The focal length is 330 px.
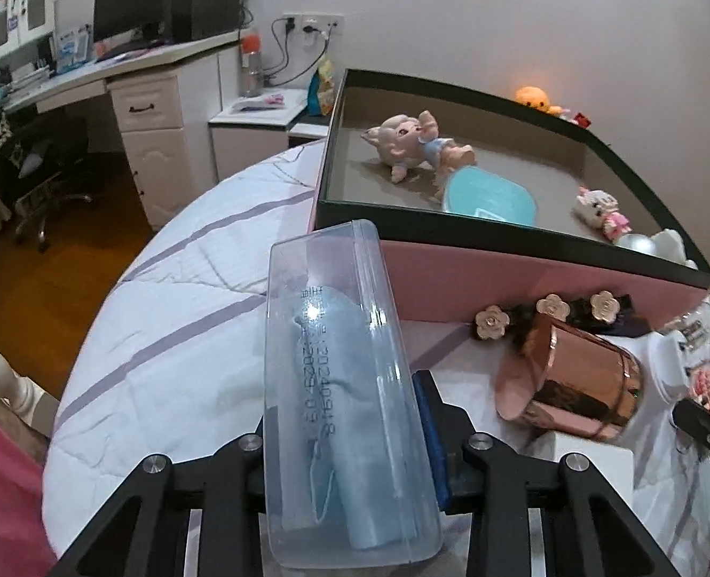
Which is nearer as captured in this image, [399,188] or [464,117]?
[399,188]

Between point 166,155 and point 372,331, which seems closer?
point 372,331

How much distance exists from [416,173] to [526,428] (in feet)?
0.624

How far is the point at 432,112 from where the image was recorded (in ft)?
0.936

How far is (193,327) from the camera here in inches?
5.26

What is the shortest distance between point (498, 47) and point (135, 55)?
1.302 metres

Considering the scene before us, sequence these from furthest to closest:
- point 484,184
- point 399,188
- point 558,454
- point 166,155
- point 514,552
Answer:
point 166,155, point 399,188, point 484,184, point 558,454, point 514,552

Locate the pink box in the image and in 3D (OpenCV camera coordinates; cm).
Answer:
(503, 279), at (6.3, -0.4, 13.0)

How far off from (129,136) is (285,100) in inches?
23.22

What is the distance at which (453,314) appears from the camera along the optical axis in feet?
0.485

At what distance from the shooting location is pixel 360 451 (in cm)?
6.7

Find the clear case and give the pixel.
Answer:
[343,398]

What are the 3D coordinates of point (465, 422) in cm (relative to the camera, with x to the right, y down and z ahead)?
(3.1, 3.8, 8.5)

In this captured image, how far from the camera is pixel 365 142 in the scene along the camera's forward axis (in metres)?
0.263

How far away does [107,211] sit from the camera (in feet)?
4.117

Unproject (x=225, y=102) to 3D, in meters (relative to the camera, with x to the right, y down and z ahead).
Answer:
(-0.489, -0.701, 1.027)

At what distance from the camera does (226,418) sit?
0.110 m

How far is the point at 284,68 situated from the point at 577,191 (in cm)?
128.1

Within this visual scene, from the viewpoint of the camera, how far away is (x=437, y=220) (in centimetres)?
11.2
